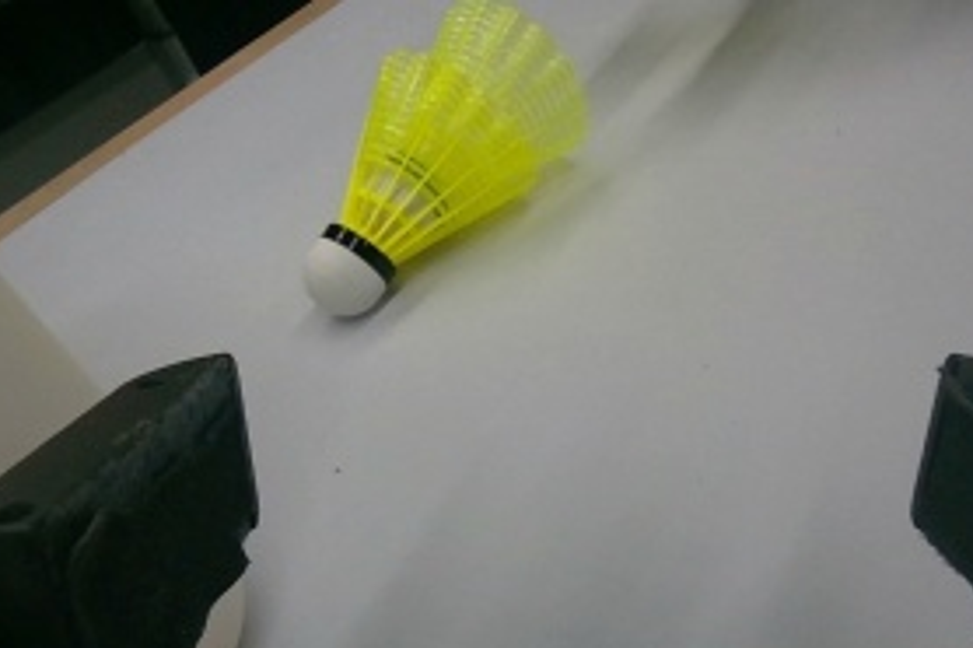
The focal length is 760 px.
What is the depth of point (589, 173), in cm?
28.3
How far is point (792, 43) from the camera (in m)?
0.313
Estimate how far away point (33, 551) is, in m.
0.063
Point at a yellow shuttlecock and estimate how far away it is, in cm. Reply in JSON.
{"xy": [477, 113], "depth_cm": 24.6}
